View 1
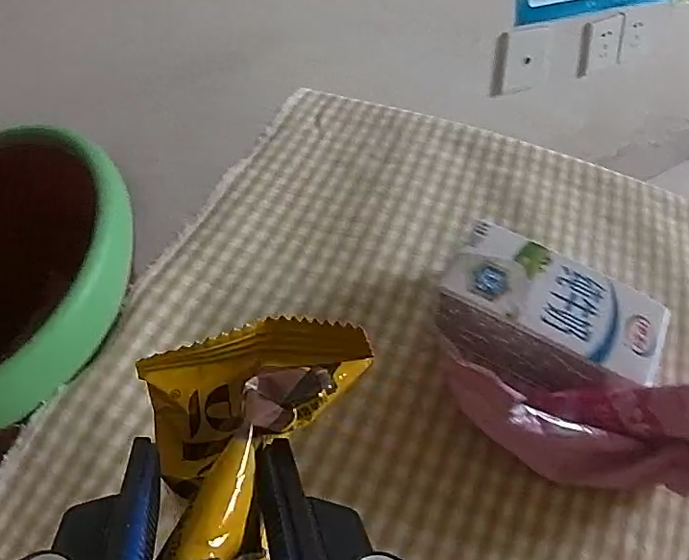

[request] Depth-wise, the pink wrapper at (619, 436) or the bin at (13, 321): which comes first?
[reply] The pink wrapper
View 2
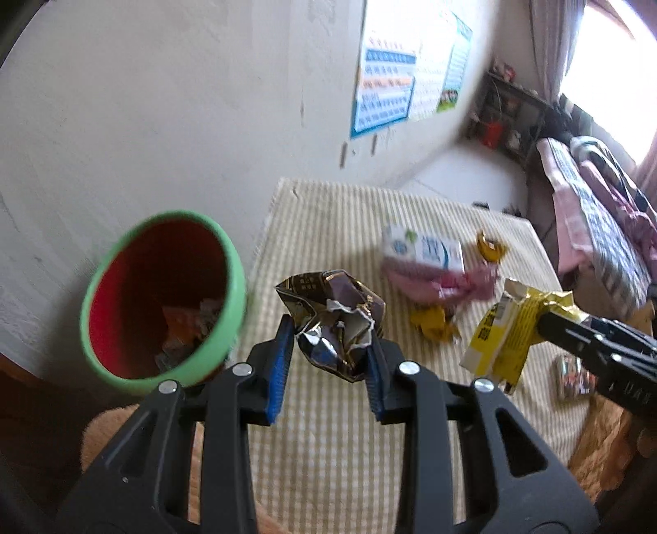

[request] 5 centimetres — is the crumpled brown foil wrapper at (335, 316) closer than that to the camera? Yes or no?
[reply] No
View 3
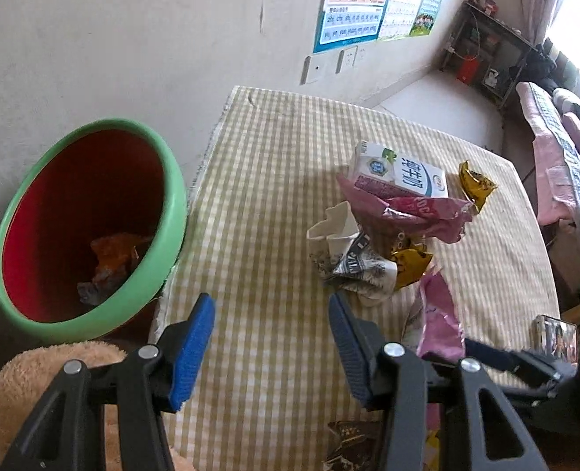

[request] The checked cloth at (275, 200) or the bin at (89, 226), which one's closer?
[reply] The checked cloth
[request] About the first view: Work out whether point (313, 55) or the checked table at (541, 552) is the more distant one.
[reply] Point (313, 55)
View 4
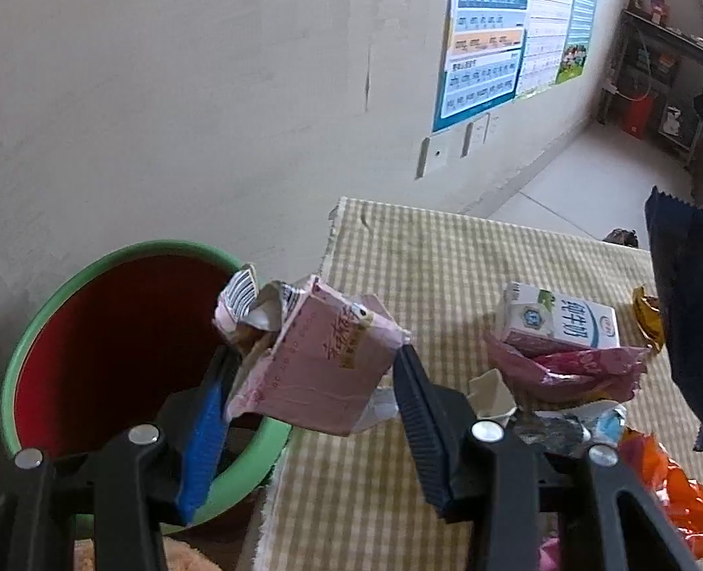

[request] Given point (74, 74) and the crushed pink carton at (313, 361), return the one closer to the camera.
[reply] The crushed pink carton at (313, 361)
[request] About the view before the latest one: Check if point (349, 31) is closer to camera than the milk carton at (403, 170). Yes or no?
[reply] No
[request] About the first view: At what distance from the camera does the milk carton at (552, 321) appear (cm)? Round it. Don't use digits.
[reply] Twenty-five centimetres
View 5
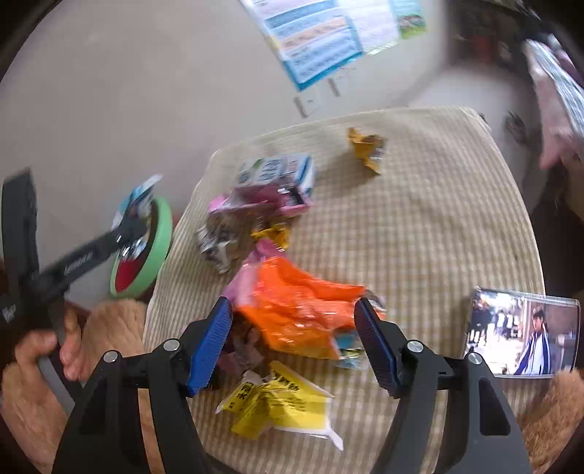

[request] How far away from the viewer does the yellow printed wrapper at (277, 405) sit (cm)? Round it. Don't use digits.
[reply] Fourteen centimetres
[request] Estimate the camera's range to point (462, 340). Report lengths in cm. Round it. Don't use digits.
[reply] Fourteen centimetres
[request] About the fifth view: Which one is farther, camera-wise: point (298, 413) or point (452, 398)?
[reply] Point (298, 413)
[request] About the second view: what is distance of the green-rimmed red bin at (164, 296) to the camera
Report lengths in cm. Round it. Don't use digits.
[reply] Thirty-nine centimetres
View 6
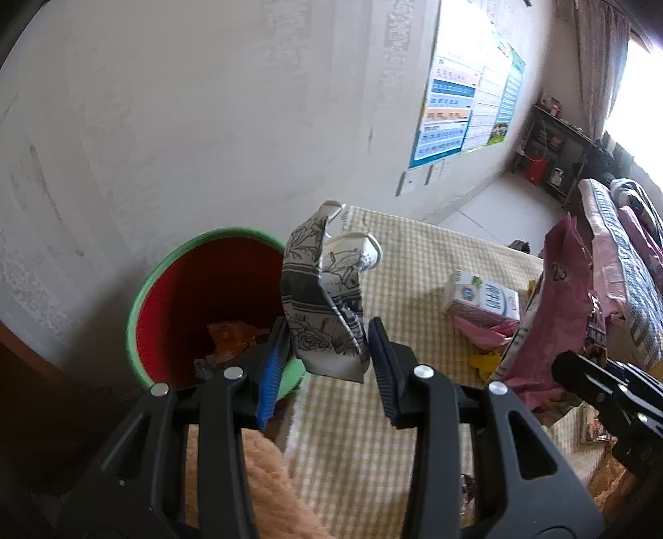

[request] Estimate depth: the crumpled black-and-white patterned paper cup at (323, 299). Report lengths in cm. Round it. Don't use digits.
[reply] Nine centimetres
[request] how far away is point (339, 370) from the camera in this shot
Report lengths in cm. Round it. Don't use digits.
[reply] Ten centimetres
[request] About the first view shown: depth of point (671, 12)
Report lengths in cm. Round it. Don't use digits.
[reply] Eighty-one centimetres
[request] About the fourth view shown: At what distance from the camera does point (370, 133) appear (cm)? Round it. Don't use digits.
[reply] Fifty-nine centimetres
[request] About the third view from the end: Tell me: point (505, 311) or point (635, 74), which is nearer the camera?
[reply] Point (505, 311)
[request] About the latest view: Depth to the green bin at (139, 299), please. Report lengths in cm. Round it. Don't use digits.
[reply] Twenty-seven centimetres
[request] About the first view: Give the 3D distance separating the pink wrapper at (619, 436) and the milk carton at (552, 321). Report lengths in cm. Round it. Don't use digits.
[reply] Six centimetres
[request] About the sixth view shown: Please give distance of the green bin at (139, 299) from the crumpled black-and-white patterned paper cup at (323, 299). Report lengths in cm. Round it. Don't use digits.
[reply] Thirty centimetres
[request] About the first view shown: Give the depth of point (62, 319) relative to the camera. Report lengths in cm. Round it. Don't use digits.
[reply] Twenty-six centimetres
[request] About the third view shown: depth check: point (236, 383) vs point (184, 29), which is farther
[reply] Point (184, 29)
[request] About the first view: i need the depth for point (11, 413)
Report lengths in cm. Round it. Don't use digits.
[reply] Twenty-five centimetres
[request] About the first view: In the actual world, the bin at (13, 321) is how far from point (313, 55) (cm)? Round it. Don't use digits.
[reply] Thirty-eight centimetres
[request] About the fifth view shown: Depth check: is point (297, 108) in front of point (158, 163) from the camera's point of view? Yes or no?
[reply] No
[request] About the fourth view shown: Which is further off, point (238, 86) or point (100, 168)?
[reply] Point (238, 86)
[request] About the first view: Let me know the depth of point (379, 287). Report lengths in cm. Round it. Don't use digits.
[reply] Thirty-two centimetres
